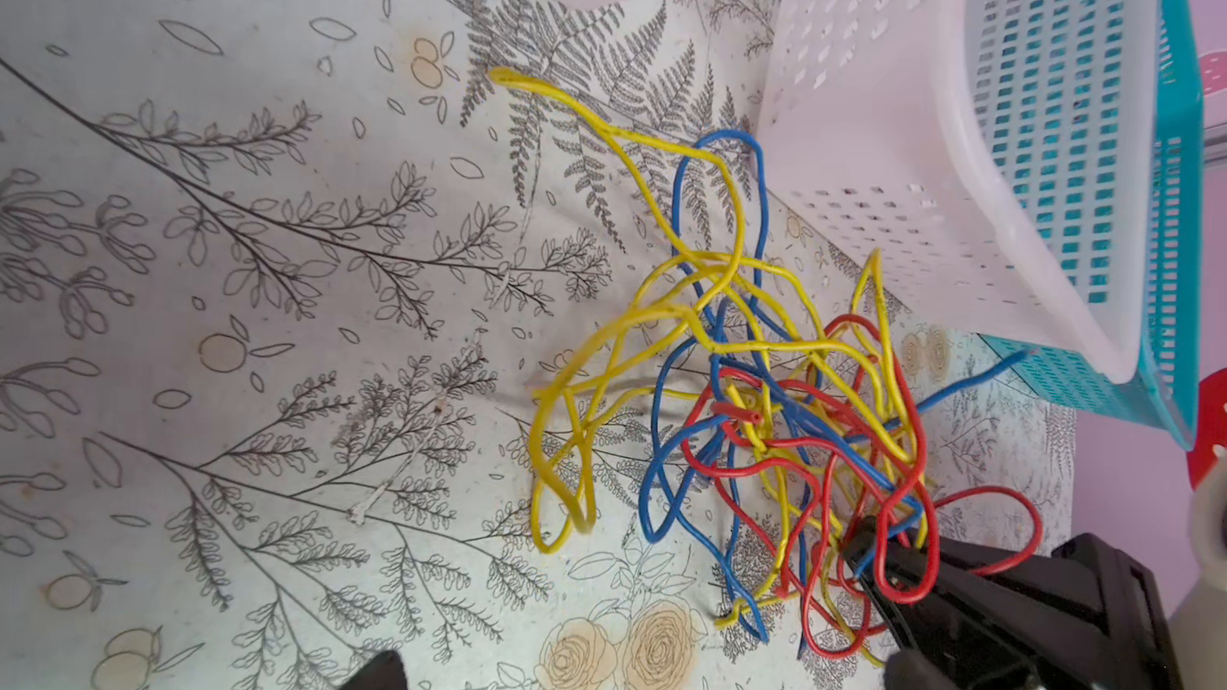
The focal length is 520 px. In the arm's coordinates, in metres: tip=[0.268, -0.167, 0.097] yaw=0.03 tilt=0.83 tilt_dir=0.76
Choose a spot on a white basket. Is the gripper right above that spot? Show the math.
White basket: at (963, 71)
Going straight down, the gripper lands at: (464, 568)
Offset right in the picture ≈ 0.094 m
Offset up in the picture ≈ 0.131 m
Picture right, in the arm's axes = (cos(yaw), sin(yaw)) = (cos(0.03), sin(0.03)) = (1.000, 0.030)
Picture up, in the arm's axes = (-sin(yaw), cos(yaw)) = (-0.030, 1.000)
Move = offset right * picture right + offset up * picture up = 0.094 * (1.000, 0.030) + 0.131 * (-0.030, 1.000) = (0.090, 0.134) m
New position = tip + move = (0.268, -0.167) + (0.090, 0.134) = (0.358, -0.033) m
Distance to move = sqrt(0.090^2 + 0.134^2) = 0.161 m
Lined up (within 0.02 m)? 0.161 >= 0.02, so no
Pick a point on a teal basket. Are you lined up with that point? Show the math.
Teal basket: at (1155, 401)
Going straight down, the gripper lands at: (464, 568)
Offset right in the picture ≈ 0.426 m
Offset up in the picture ≈ 0.048 m
Picture right, in the arm's axes = (cos(yaw), sin(yaw)) = (cos(0.03), sin(0.03)) = (1.000, 0.030)
Picture up, in the arm's axes = (-sin(yaw), cos(yaw)) = (-0.030, 1.000)
Move = offset right * picture right + offset up * picture up = 0.426 * (1.000, 0.030) + 0.048 * (-0.030, 1.000) = (0.425, 0.061) m
New position = tip + move = (0.268, -0.167) + (0.425, 0.061) = (0.693, -0.106) m
Distance to move = sqrt(0.425^2 + 0.061^2) = 0.429 m
Lined up (within 0.02 m)? 0.429 >= 0.02, so no
